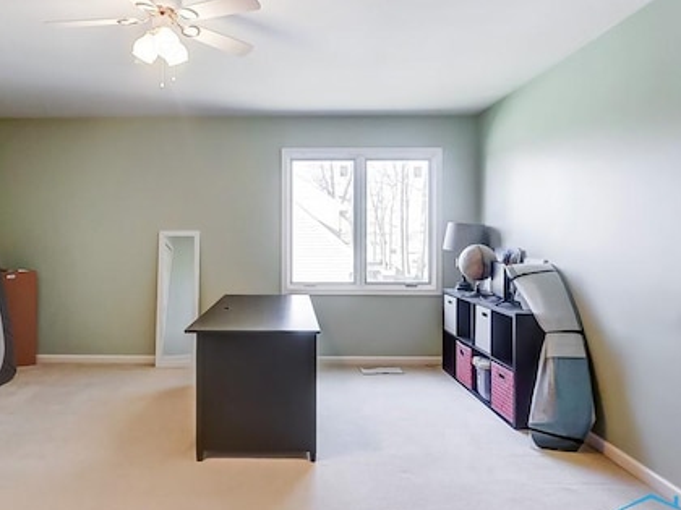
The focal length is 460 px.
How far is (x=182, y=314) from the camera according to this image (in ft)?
14.7

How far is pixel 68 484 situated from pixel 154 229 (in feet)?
8.82

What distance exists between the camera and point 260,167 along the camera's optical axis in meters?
4.55

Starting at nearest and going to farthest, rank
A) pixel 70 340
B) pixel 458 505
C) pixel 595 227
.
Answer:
pixel 458 505, pixel 595 227, pixel 70 340

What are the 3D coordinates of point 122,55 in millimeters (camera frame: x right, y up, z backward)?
(-1435, 1313, -2797)

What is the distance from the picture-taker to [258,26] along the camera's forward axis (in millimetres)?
2500

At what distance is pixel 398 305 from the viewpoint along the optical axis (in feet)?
15.7

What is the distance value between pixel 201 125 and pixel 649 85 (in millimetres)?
3533

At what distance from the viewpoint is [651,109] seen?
2.56 meters

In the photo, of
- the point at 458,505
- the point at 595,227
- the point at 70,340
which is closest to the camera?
the point at 458,505

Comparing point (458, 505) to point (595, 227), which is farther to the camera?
point (595, 227)

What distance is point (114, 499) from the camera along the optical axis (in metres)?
2.15

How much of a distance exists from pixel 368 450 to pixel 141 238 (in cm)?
298

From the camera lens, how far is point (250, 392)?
8.74ft

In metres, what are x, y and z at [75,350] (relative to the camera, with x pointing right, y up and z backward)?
(-2.67, -0.97, -4.38)

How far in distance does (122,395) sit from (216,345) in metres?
1.51

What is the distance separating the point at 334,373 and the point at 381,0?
125 inches

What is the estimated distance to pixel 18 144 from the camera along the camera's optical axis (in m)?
4.22

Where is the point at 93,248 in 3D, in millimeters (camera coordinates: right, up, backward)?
(-2508, 63, -4375)

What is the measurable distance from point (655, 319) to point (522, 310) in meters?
0.83

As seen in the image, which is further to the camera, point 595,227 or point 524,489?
point 595,227

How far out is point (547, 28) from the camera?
275 centimetres
